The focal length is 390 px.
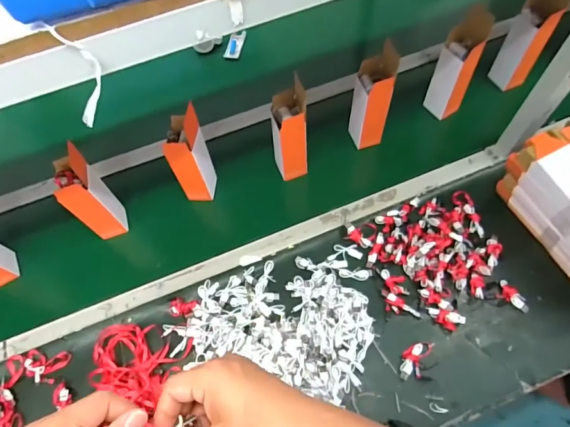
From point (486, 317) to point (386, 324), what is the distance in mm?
182

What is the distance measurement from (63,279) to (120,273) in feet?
0.470

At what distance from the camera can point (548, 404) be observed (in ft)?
4.336

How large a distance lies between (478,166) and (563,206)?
0.811 ft

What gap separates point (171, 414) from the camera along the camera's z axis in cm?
32.3

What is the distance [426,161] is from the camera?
3.491 feet

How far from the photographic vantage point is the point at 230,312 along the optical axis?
0.747 metres

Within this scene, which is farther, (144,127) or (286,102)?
(144,127)

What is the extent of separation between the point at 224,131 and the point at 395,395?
67.7 centimetres

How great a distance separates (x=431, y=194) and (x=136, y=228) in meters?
0.739

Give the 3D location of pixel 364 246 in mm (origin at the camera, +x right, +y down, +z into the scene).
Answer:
(164, 68, 804)

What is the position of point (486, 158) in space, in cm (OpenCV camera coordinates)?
(46.1, -12.5, 89.1)

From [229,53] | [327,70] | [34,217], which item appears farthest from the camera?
[327,70]

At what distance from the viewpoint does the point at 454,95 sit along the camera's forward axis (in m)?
0.879

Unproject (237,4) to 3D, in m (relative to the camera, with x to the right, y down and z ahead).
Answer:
(-0.045, -0.198, 0.370)

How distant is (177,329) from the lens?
74.3 centimetres

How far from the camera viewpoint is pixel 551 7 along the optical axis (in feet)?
2.630

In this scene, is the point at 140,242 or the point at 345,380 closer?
the point at 345,380

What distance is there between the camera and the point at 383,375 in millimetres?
692

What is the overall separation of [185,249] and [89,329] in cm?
33.5

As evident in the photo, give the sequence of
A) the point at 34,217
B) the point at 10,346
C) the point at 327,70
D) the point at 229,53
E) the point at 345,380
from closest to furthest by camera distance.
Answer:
the point at 345,380
the point at 10,346
the point at 34,217
the point at 229,53
the point at 327,70

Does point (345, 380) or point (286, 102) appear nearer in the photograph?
point (345, 380)

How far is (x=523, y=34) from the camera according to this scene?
2.782ft
